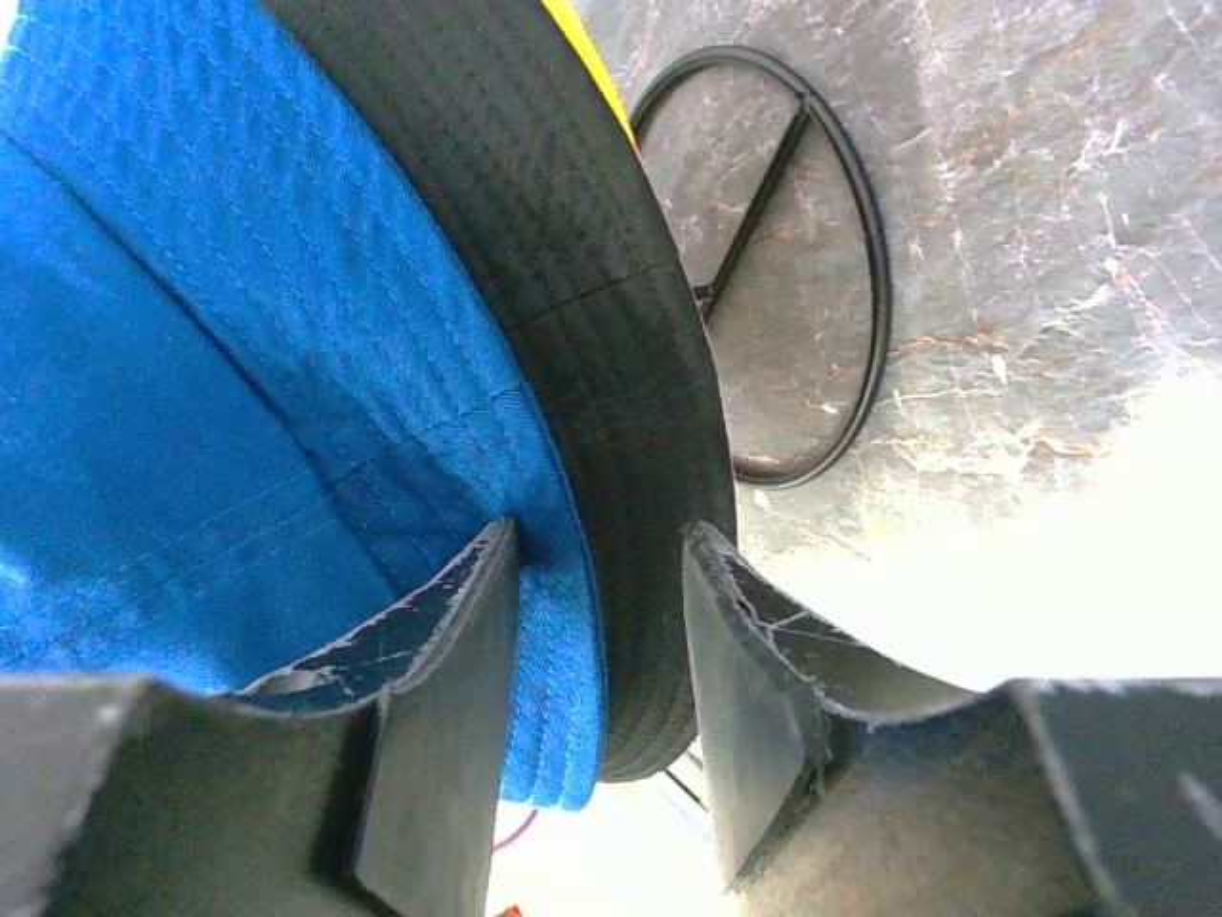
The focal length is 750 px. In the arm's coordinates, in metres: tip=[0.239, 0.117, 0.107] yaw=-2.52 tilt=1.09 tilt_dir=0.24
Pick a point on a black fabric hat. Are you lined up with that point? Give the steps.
Black fabric hat: pixel (478, 94)
Where the gripper would land if lowered straight down: (601, 545)
Gap right in the picture ≈ -0.020 m
Gap up in the picture ≈ 0.080 m
Picture right, in the arm's axes = (cos(yaw), sin(yaw)) = (cos(-2.52), sin(-2.52)) = (-0.813, -0.582)
Picture up, in the arm's axes = (-sin(yaw), cos(yaw)) = (0.582, -0.813)
Move = gap right × picture right + gap up × picture up = -0.020 × (-0.813, -0.582) + 0.080 × (0.582, -0.813) = (0.063, -0.053) m
Goal = tip + move = (0.239, 0.117) + (0.063, -0.053) = (0.302, 0.064) m
Length of the move = √(0.063² + (-0.053)²) = 0.082 m
Lined up (within 0.02 m)? 0.082 ≥ 0.02, so no
